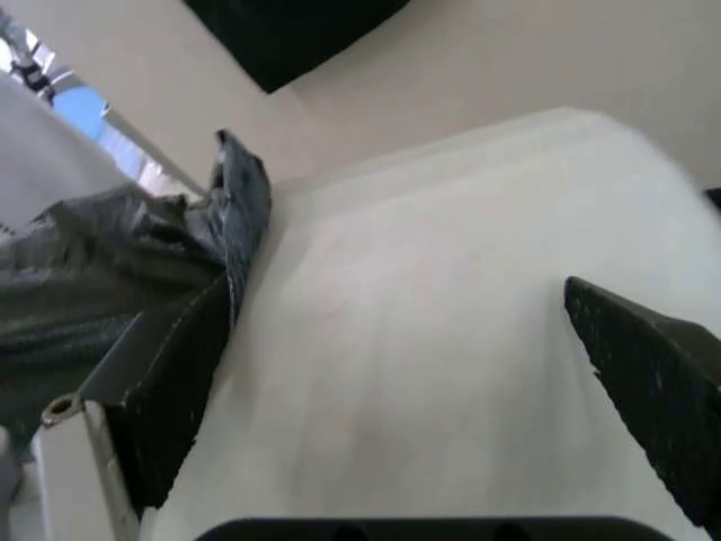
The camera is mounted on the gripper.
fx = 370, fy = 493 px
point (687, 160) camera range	41.3 cm.
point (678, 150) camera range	40.7 cm.
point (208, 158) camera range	72.9 cm.
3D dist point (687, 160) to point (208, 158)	74.8 cm.
